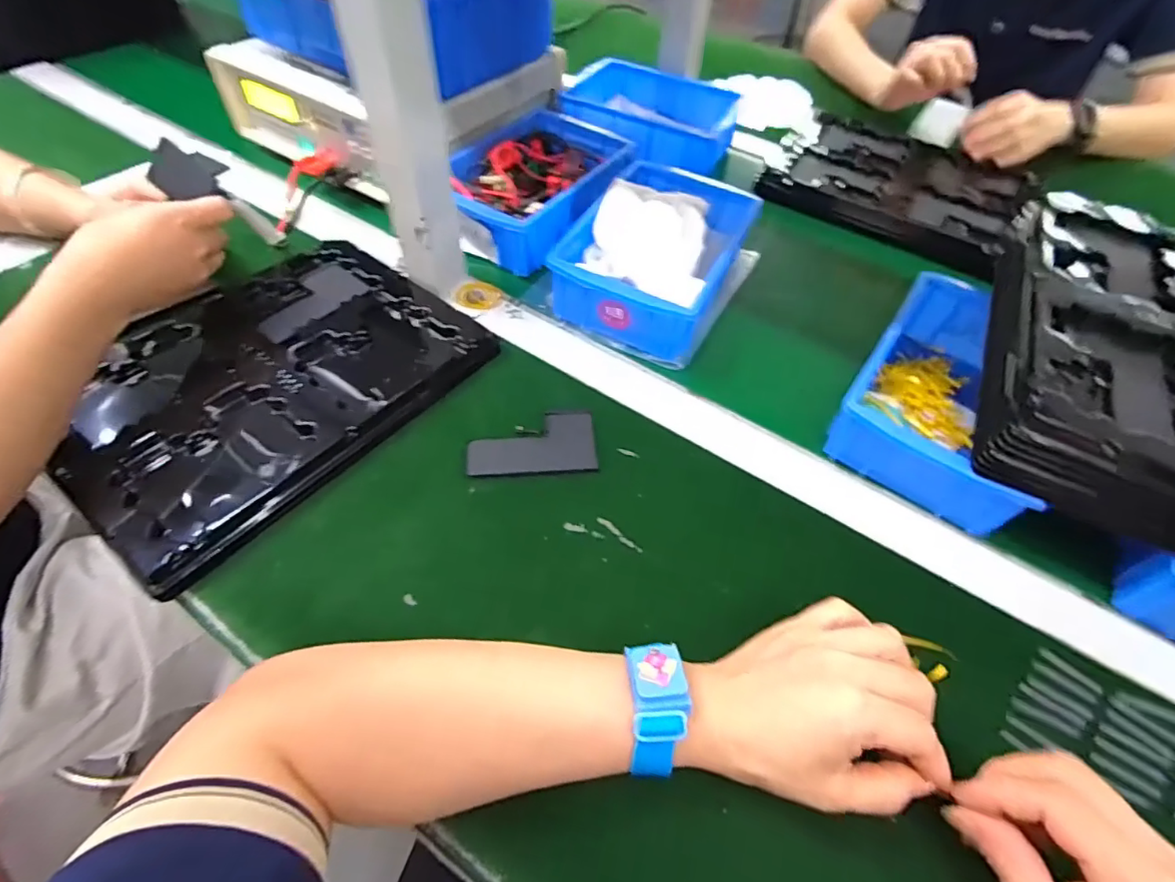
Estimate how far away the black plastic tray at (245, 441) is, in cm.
43.2
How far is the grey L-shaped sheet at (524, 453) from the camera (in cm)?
41.6
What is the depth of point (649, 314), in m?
0.473
